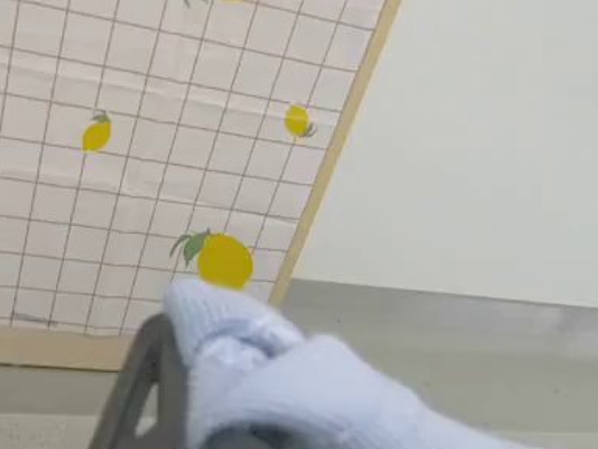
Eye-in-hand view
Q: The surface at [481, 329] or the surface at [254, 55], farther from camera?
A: the surface at [481, 329]
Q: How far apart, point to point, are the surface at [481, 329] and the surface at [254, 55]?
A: about 0.93m
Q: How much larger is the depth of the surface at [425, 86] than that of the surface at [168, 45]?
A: about 0.37m
